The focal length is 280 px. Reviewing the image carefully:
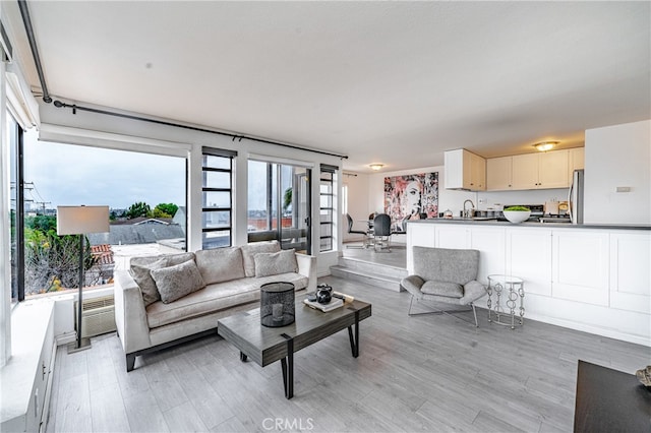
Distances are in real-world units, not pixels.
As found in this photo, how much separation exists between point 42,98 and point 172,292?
240 centimetres

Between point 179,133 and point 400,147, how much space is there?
12.5 feet

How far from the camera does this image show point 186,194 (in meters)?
3.98

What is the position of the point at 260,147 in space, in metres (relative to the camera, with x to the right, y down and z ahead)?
(-1.09, -1.16, 4.74)

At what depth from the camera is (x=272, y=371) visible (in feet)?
7.89

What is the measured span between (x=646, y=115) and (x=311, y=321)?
492 cm

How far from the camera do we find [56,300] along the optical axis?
9.45 feet

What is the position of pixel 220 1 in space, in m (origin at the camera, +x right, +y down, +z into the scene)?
(-0.61, -1.24, 1.62)

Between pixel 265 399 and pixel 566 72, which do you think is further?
pixel 566 72

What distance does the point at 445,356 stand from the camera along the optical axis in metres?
2.63

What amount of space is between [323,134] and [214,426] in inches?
153

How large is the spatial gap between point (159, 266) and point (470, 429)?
3.13 metres

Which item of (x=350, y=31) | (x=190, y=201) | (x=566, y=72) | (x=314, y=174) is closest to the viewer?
(x=350, y=31)

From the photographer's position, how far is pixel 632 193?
3920 mm

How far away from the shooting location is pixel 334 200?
6141 mm

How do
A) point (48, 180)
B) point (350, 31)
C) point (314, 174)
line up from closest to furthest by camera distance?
point (350, 31) → point (48, 180) → point (314, 174)

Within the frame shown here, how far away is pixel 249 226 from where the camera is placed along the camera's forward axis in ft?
15.6

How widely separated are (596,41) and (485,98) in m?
1.03

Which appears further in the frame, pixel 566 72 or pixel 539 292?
pixel 539 292

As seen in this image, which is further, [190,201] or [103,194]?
[190,201]

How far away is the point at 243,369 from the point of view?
95.8 inches

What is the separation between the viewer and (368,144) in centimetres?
521

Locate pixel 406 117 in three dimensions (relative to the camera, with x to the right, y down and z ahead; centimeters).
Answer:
(105, -129, 365)
